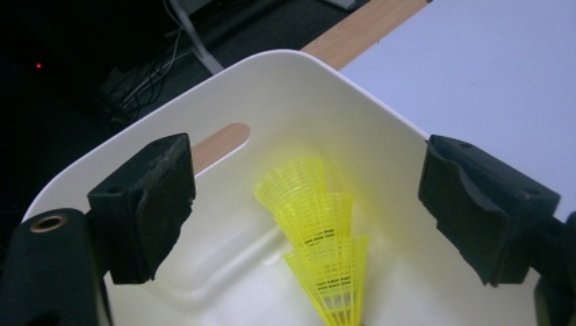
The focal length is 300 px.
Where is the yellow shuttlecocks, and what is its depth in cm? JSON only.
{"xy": [319, 250], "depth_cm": 21.1}
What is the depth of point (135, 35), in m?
1.456
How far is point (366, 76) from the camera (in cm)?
35.4
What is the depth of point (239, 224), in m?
0.267
